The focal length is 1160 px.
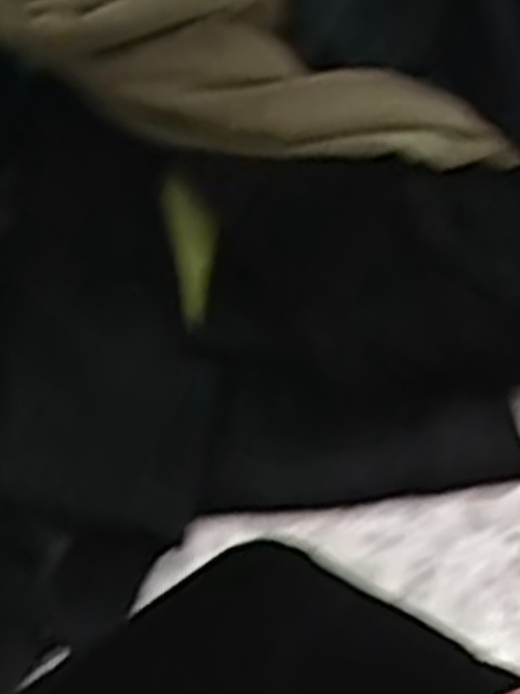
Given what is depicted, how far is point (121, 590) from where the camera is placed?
0.532 metres

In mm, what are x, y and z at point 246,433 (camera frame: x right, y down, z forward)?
(-7, 44, 597)

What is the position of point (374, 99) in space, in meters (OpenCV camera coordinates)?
(0.064, -0.138, 0.655)

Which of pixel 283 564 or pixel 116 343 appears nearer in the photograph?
pixel 283 564

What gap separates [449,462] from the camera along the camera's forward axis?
59.3 cm

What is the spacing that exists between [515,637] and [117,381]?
0.230m

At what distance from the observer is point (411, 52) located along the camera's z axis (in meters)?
0.690

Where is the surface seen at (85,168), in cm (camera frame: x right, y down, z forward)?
(-9.9, -10.1, 65.0)

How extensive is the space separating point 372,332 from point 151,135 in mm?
166

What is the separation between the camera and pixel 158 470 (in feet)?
1.880

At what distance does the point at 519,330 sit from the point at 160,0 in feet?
0.875

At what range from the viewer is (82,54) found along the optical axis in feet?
2.071

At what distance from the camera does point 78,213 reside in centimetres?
63.7

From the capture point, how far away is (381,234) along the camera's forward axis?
0.646 m

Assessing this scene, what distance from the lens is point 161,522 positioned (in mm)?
560

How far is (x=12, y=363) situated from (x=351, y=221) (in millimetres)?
201

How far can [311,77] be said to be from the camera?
657 mm

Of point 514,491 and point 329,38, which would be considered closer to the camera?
point 514,491

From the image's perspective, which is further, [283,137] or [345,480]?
[283,137]

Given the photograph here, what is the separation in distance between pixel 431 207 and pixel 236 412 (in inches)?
6.37

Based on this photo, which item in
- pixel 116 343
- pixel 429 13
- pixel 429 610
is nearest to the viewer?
pixel 429 610

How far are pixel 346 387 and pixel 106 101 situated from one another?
208 mm

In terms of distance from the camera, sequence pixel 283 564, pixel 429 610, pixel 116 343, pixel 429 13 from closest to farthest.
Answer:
1. pixel 283 564
2. pixel 429 610
3. pixel 116 343
4. pixel 429 13
